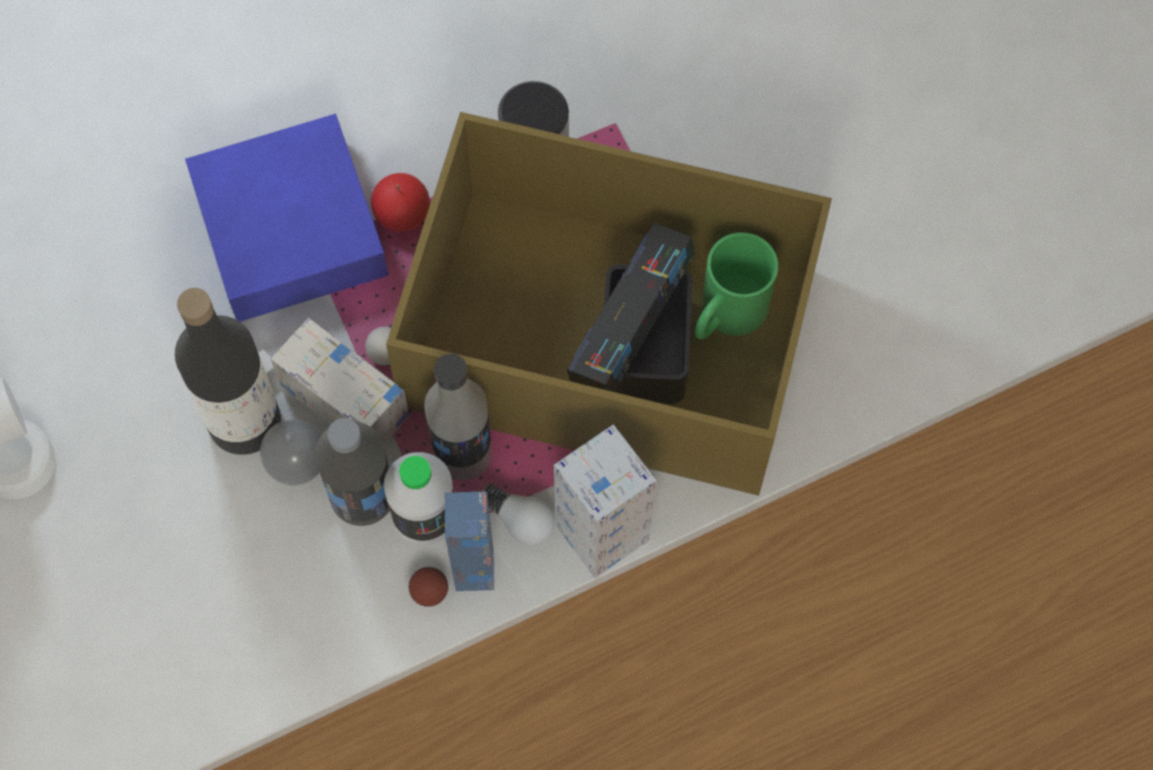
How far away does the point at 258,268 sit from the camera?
82.33 inches

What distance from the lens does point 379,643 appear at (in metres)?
2.010

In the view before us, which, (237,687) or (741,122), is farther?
(741,122)

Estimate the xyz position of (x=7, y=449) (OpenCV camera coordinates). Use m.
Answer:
(-0.555, 0.063, 1.984)

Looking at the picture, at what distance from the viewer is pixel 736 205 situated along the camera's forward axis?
2.047 m

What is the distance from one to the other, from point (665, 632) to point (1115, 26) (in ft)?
3.377

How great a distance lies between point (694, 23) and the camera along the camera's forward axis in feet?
7.439

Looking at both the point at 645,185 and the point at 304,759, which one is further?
the point at 304,759

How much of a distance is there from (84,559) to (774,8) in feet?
3.150

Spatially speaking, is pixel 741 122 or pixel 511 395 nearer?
pixel 511 395

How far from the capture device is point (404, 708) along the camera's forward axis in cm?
276.0

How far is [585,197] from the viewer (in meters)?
2.119

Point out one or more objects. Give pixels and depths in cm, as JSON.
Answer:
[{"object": "box", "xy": [631, 309], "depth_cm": 202.2}, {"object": "ball", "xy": [290, 452], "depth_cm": 201.4}]

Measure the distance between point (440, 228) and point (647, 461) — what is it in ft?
1.027

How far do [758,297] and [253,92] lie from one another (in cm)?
61.7

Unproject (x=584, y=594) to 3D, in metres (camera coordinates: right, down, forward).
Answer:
(0.011, 0.290, 2.818)

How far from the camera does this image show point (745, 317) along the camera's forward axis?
208.3 cm

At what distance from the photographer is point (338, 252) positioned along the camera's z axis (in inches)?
82.58
